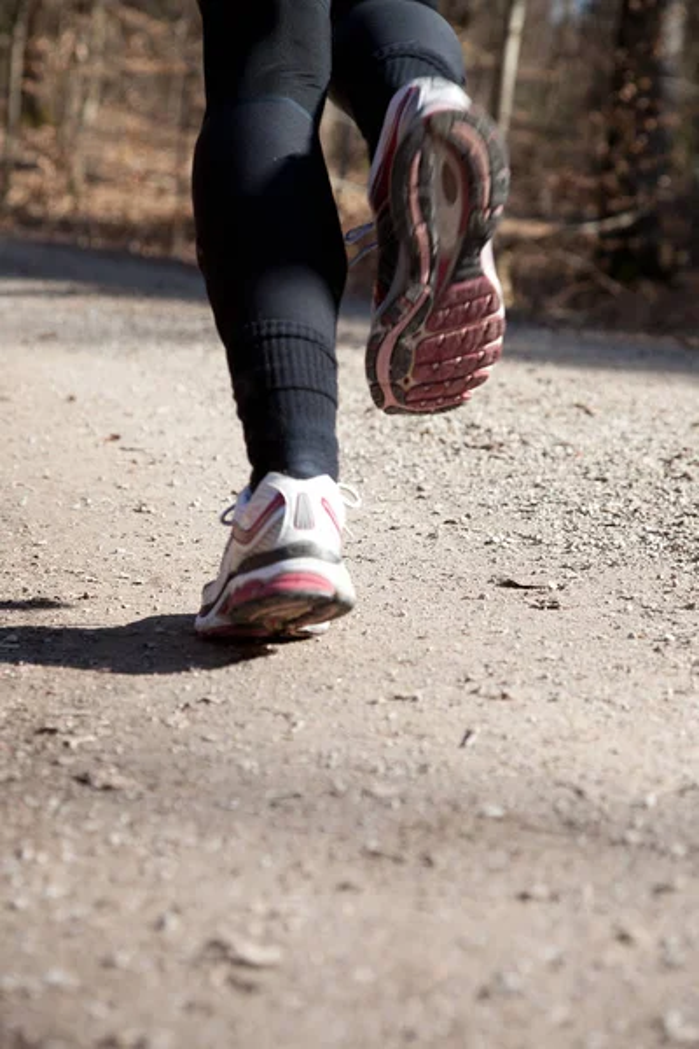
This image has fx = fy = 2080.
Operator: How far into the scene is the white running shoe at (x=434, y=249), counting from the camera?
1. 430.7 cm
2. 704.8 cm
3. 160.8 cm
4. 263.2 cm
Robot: 3.
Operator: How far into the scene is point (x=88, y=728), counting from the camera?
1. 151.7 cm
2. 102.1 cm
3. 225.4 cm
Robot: 1.
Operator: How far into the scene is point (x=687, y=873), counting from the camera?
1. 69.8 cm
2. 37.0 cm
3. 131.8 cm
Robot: 3.
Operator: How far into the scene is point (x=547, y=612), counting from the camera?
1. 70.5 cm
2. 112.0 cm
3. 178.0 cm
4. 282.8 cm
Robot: 3.
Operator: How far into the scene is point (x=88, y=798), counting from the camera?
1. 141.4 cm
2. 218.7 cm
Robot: 1.
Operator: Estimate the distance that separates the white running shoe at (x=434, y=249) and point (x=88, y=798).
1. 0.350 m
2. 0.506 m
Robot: 2.
